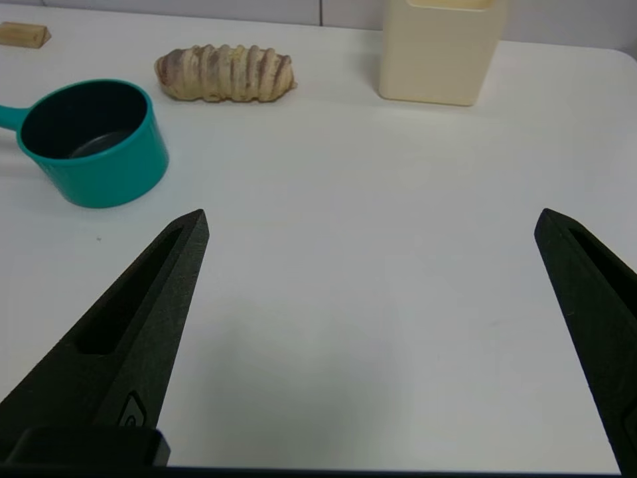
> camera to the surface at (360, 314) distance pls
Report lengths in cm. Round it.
About 33 cm
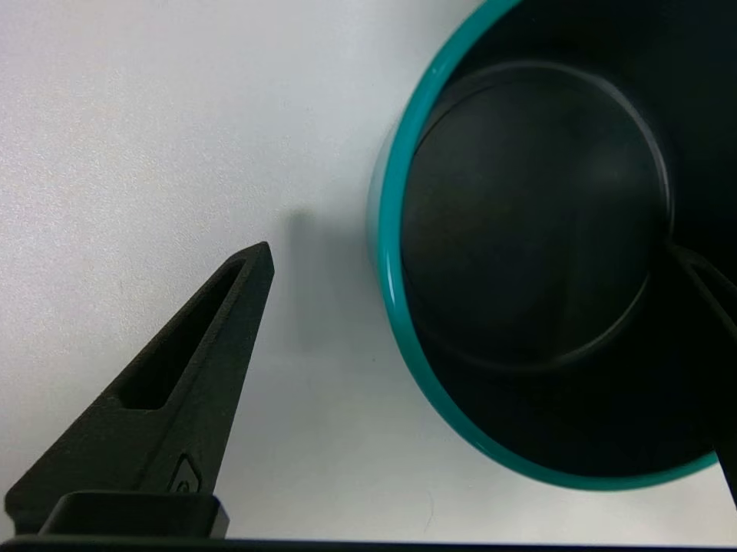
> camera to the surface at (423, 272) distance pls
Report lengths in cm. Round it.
About 16 cm
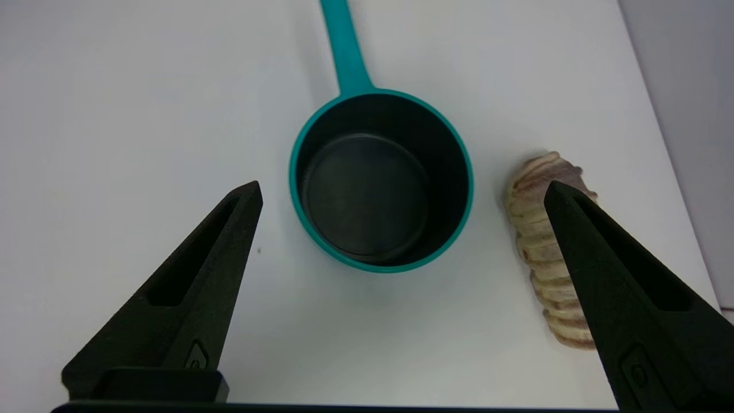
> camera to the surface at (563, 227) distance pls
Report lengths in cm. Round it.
About 11 cm
